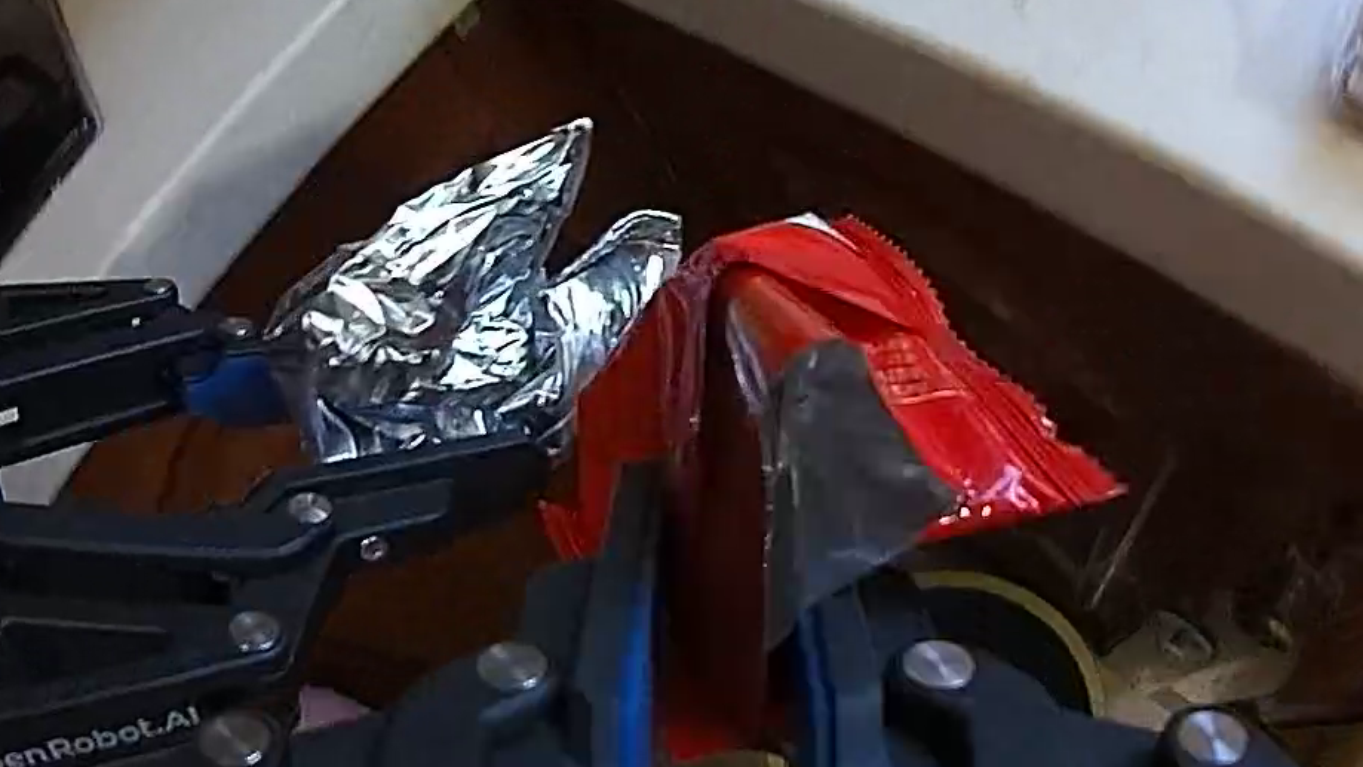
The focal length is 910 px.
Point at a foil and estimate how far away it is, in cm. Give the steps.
Pixel: (463, 331)
Opposite edges: (397, 208), (561, 426)
Size in the image = sqrt((561 - 397)^2 + (426 - 208)^2) = 273 px
Physical size ≈ 4.7 cm
Distance from the camera = focal length * physical size / size in the image = 910 * 4.7 / 273 = 15.7 cm
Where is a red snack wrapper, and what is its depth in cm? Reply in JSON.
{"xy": [863, 405], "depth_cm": 8.7}
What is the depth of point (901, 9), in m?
0.183
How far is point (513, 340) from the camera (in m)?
0.155
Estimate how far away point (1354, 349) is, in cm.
13.9
